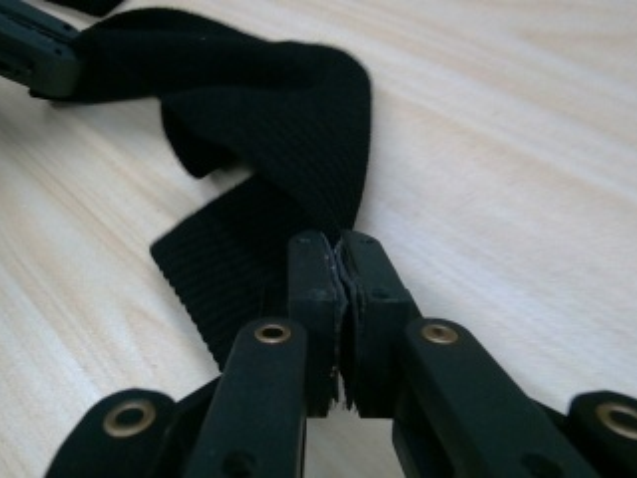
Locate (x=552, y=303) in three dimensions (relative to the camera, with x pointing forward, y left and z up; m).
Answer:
(0.126, -0.066, -0.018)

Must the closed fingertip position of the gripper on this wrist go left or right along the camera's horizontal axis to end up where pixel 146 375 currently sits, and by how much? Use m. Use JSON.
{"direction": "left", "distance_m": 0.054}

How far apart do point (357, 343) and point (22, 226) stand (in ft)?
0.50

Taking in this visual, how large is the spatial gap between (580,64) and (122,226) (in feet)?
0.59

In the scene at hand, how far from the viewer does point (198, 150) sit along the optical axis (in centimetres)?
15.8

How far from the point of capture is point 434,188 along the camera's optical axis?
0.486ft

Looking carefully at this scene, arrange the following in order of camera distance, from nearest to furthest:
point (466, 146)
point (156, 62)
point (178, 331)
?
point (178, 331) < point (466, 146) < point (156, 62)

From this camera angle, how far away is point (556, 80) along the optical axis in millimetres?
164

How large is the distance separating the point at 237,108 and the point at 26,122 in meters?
0.11

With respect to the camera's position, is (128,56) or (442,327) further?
(128,56)

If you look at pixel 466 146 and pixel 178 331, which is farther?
pixel 466 146

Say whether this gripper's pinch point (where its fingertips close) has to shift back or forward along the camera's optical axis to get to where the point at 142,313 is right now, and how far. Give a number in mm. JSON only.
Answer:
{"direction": "forward", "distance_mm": 26}

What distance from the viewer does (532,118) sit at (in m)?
0.16

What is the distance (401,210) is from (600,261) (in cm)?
5.9

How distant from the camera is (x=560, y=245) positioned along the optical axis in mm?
134

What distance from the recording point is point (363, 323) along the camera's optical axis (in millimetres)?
76

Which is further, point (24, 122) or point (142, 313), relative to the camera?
point (24, 122)

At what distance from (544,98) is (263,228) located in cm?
11.3

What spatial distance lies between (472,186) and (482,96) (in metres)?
0.04

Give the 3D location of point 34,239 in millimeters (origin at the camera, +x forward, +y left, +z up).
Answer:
(159, 109, 0)

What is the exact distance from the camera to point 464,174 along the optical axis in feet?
0.49

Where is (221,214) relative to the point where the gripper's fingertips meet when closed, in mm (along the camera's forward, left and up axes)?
(24, 33, 14)

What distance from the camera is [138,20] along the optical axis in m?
0.20

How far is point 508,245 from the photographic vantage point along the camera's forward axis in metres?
0.14

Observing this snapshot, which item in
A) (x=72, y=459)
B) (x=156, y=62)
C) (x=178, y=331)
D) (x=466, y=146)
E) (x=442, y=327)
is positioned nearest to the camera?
(x=72, y=459)

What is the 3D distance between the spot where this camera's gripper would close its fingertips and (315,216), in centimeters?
1.7

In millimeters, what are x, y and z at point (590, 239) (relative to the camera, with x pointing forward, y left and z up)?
(133, -81, 0)
